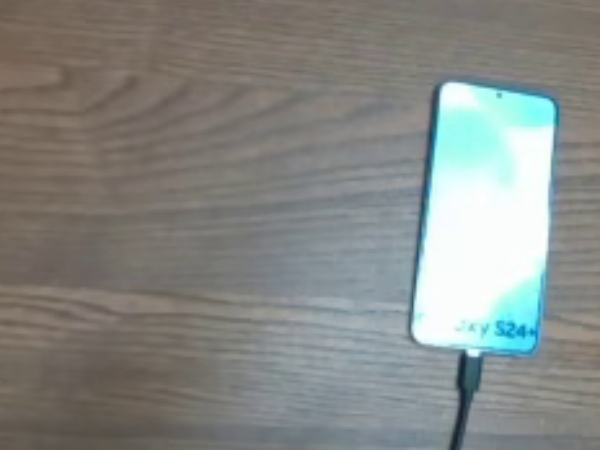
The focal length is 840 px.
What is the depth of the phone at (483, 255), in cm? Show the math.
Physical size ~ 15.5 cm
Edge pixels: (473, 349), (502, 89)
Apparent size = sqrt((502 - 473)**2 + (349 - 89)**2) = 262 px
Distance = focal length * physical size / apparent size = 840 * 15.5 / 262 = 49.7 cm
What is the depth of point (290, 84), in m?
0.487
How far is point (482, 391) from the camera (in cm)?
49.0
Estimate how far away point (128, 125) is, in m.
0.466
